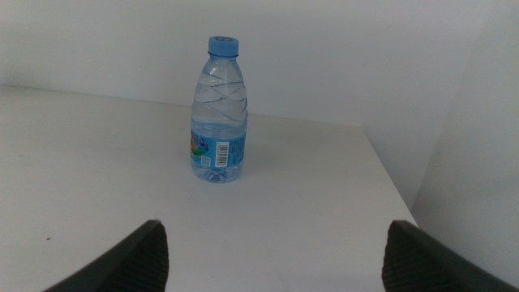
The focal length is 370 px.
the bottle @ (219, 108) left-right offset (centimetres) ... left by 5.2
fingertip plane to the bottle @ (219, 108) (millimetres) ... 303
